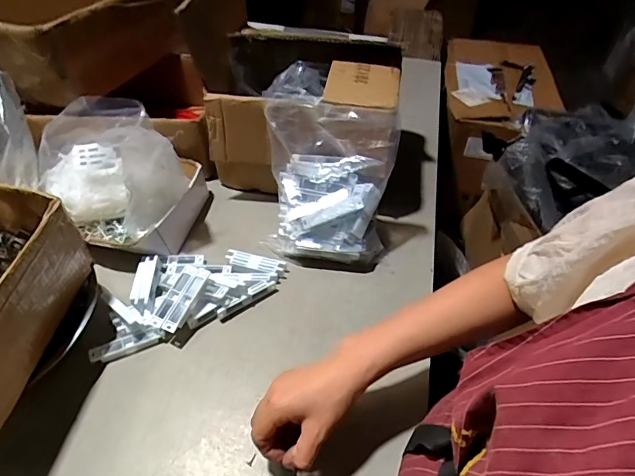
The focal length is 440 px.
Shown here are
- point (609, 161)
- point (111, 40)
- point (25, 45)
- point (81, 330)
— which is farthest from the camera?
point (609, 161)

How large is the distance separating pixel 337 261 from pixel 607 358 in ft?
1.534

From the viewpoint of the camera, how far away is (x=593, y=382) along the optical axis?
0.736ft

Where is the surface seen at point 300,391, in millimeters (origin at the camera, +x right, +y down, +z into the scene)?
(-17, 156, 443)

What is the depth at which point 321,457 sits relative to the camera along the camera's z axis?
490 millimetres

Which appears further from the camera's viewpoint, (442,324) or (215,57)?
(215,57)

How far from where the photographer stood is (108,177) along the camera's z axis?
0.681 metres

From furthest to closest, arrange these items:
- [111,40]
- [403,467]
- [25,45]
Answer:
[111,40]
[25,45]
[403,467]

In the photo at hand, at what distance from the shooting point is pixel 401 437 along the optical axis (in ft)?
1.637

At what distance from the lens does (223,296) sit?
0.604 meters

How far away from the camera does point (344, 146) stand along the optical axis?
656mm

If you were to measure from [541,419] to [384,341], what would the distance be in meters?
0.239

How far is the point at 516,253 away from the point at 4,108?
692 millimetres

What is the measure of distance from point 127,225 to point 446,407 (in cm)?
52.3

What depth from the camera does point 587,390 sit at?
0.225 metres

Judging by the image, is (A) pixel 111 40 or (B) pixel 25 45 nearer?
(B) pixel 25 45

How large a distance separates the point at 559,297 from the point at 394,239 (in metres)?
0.404

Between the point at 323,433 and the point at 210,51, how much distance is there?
21.62 inches

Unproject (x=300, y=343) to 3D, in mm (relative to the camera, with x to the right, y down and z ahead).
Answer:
(-24, 146, 599)

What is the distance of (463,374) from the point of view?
0.346 m

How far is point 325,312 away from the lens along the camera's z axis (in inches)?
24.84

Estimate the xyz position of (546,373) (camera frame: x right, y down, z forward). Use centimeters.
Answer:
(12.6, 7.5, 24.0)

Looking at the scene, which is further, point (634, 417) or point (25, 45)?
point (25, 45)
